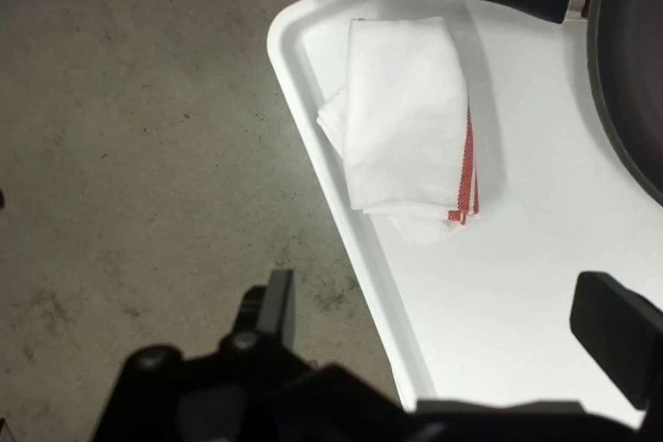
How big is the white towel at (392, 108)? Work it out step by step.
Physical size ≈ 17.7 cm
Opposite edges: (384, 20), (405, 238)
Size in the image = √((405 - 384)² + (238 - 20)²) = 219 px
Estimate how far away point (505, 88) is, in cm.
40.3
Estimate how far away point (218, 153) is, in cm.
129.9
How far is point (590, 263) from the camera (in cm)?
42.2
